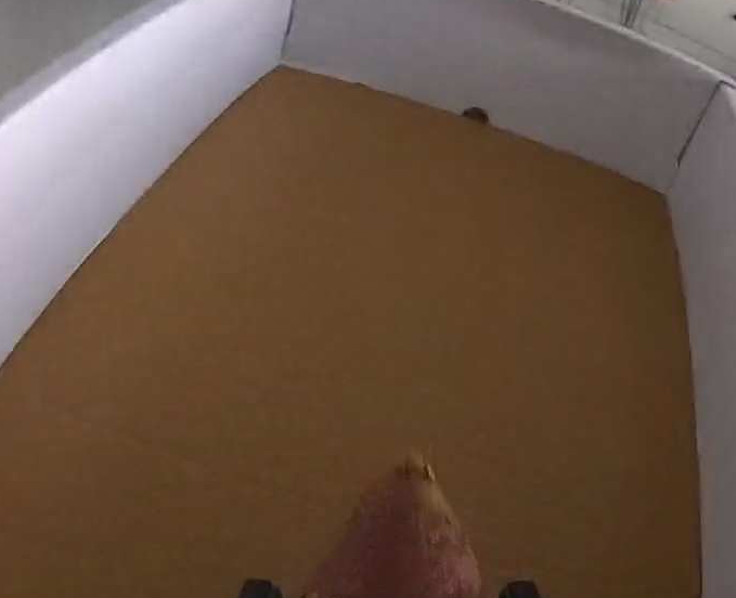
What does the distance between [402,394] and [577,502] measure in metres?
0.080

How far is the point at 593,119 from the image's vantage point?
1.358ft

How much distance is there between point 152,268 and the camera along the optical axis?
0.280 metres

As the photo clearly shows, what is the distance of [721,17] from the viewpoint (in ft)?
7.596

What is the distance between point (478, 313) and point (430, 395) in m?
0.057

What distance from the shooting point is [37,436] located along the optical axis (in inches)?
8.35

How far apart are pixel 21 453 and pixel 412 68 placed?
33.5 centimetres

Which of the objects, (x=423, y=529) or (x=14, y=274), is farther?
(x=14, y=274)

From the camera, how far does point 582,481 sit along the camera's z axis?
0.245 meters

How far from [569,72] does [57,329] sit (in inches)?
13.09

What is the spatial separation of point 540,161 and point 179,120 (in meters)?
0.223

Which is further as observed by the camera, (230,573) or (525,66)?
(525,66)

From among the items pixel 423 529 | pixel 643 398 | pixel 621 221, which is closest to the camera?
pixel 423 529

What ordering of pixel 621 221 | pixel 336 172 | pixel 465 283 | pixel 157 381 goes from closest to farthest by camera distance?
1. pixel 157 381
2. pixel 465 283
3. pixel 336 172
4. pixel 621 221

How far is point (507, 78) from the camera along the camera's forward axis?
414 millimetres

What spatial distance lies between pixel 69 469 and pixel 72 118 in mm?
127

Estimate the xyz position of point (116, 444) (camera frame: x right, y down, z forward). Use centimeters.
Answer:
(-8.8, 4.8, 21.7)

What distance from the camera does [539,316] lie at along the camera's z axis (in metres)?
0.308

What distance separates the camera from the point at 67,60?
222mm

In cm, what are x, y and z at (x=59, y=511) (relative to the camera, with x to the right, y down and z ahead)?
(-10.2, 6.6, 19.5)

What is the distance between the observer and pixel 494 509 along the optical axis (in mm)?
228

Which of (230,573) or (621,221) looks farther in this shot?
(621,221)

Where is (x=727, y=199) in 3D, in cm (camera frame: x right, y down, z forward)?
(19.0, -6.1, 32.0)
